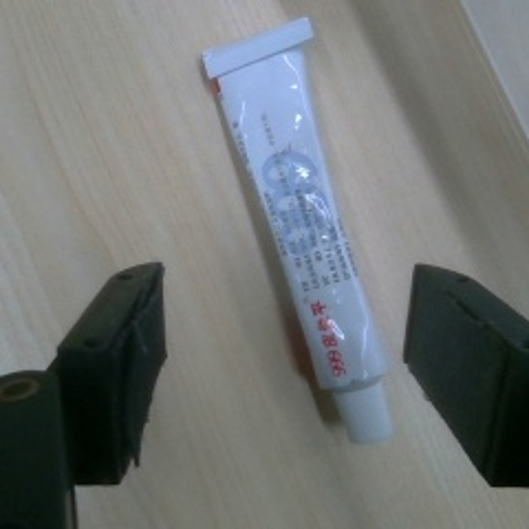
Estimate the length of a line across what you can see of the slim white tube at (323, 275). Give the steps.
Physical size ≈ 12.7 cm
Endpoints: (254, 35), (371, 442)
Apparent size = √((371 − 254)² + (442 − 35)²) = 423 px
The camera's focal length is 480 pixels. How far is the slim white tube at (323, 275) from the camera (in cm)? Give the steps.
Distance from the camera = focal length × physical size / apparent size = 480 × 12.7 / 423 = 14.4 cm
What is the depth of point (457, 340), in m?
0.083
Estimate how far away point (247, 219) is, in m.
0.155
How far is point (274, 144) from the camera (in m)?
0.146
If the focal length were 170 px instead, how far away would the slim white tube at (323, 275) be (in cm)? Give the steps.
Distance from the camera = focal length × physical size / apparent size = 170 × 12.7 / 423 = 5.1 cm
